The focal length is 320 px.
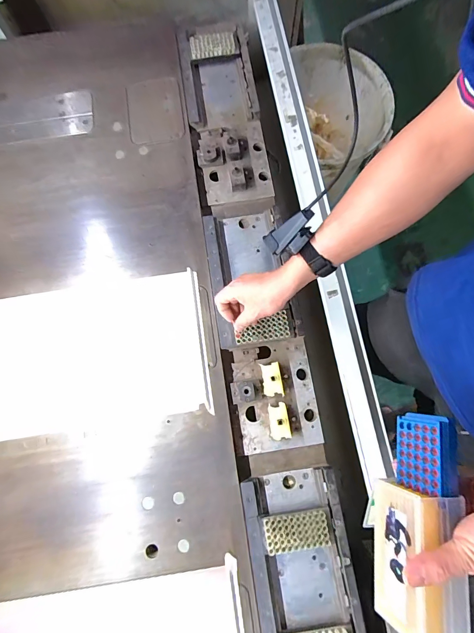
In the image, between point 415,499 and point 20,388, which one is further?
point 20,388

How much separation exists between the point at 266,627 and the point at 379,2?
2974mm

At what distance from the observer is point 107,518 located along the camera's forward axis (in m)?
0.54

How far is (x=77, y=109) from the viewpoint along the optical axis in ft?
2.41

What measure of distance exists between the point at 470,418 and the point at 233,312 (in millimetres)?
363

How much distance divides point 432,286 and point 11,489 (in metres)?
0.74

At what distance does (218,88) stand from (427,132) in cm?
60.0

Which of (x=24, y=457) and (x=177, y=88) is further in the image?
(x=177, y=88)

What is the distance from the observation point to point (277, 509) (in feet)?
1.83

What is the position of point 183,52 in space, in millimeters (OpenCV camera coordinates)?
(-125, -617, 753)

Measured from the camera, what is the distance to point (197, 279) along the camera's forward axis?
2.084 feet

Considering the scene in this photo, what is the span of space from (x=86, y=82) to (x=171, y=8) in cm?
54.1

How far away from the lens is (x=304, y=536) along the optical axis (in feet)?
1.69

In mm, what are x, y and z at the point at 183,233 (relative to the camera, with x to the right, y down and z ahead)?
(-109, -170, 659)

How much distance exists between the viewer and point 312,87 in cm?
115.6

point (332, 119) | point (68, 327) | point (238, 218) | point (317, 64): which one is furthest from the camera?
point (332, 119)

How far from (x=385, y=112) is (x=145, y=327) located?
1.02 m

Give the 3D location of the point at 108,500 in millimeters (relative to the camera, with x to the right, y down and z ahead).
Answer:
(-216, 311, 544)

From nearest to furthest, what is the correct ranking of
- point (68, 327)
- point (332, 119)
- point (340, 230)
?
point (340, 230), point (68, 327), point (332, 119)

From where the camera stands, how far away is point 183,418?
0.57 m

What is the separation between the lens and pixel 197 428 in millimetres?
571

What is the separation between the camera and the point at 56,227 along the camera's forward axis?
0.68m
